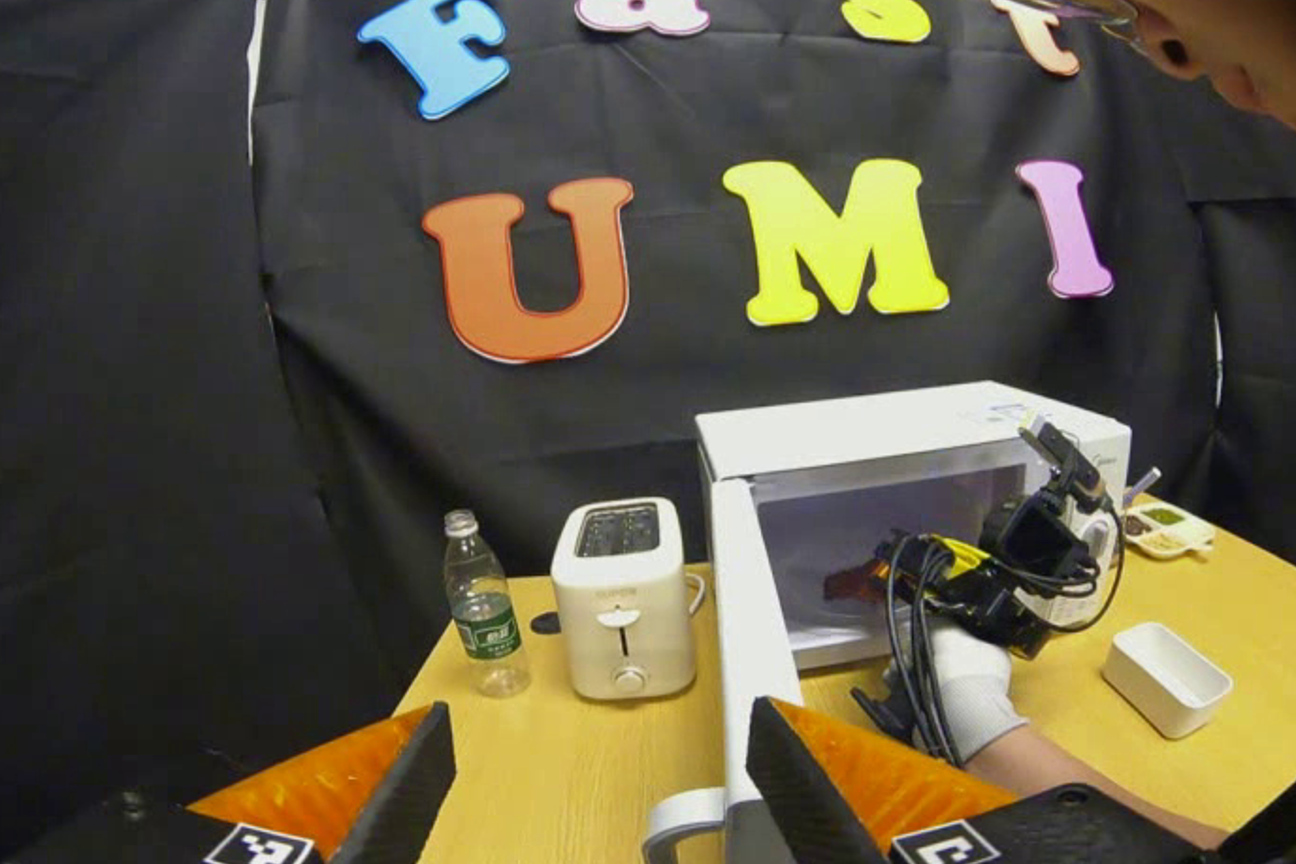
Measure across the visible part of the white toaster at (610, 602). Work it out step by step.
Physical size ≈ 11.3 cm
Edges: (559, 611), (687, 589)
Size in pixels = sqrt((687 - 559)^2 + (611 - 589)^2) = 130 px
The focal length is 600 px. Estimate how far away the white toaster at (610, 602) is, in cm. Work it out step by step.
Distance = focal length * physical size / size in pixels = 600 * 11.3 / 130 = 52.2 cm
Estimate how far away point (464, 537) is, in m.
0.518
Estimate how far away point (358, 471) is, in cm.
84.3
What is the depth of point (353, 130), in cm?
75.5
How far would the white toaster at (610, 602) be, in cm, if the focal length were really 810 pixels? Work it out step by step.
Distance = focal length * physical size / size in pixels = 810 * 11.3 / 130 = 70.4 cm
